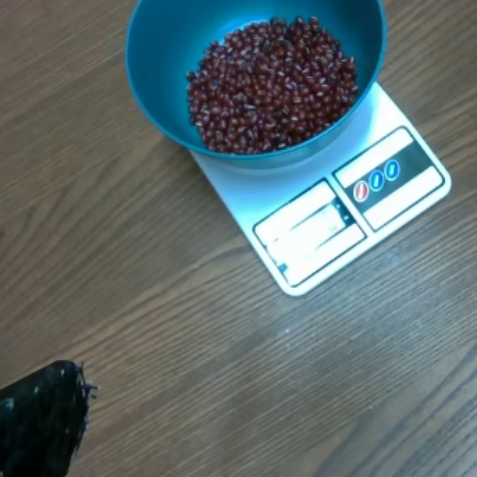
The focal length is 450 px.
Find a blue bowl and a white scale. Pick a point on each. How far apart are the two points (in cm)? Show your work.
Blue bowl: pixel (193, 9), depth ≈ 33.4 cm
White scale: pixel (317, 207), depth ≈ 34.2 cm
Offset in the image plane ≈ 17.4 cm
Depth offset = 34.2 - 33.4 = 0.8 cm
Straight-line distance = √(offset in the image plane² + depth offset²) = √(17.4² + 0.8²) = 17.4 cm
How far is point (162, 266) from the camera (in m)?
0.362
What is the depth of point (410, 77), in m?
0.382
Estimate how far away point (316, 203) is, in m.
0.342
